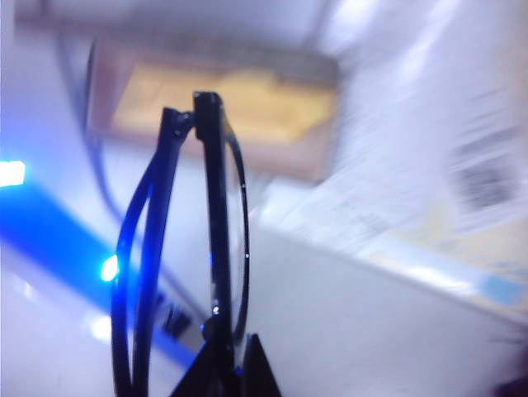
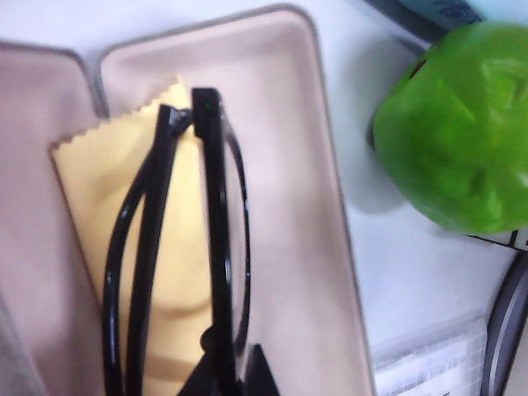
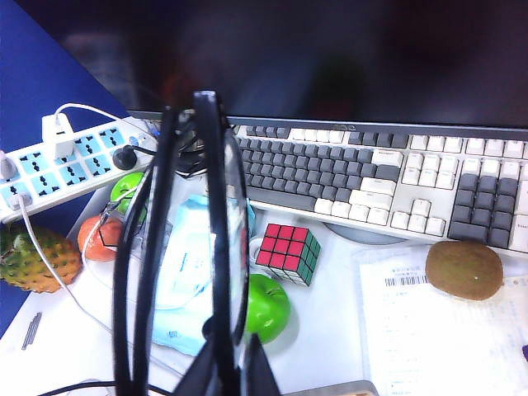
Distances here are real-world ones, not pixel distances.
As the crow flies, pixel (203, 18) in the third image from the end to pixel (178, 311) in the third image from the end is 8.1 inches.
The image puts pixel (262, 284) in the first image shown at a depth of 10.6 inches.
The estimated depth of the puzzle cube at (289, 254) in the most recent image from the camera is 17.9 inches.
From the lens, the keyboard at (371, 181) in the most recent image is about 18.6 inches away.
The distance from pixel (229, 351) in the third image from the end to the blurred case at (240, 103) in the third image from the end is 7.3 inches.
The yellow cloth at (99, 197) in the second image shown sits 4.7 inches from the camera.
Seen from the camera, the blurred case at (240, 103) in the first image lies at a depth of 9.6 inches.
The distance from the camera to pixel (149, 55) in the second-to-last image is 5.2 inches.
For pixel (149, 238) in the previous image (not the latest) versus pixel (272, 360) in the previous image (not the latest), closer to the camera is pixel (149, 238) in the previous image (not the latest).
